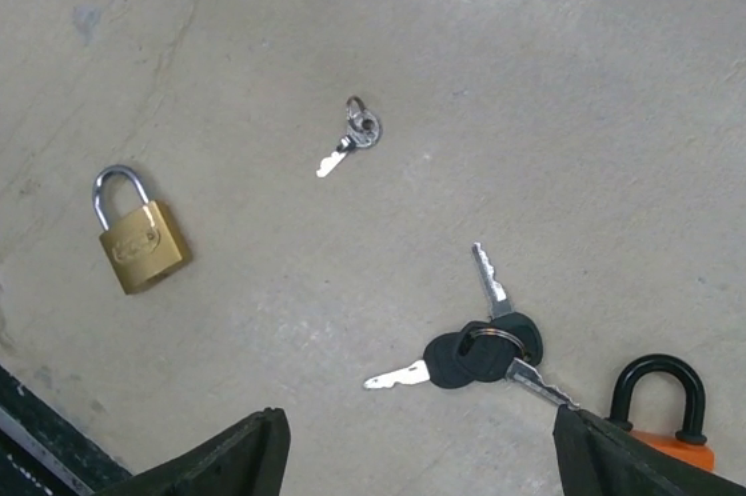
Sliding the small silver key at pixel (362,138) over to the brass padlock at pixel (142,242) would move it in the image in this vertical direction: down.
With respect to the small silver key, the brass padlock is positioned to the left in the frame.
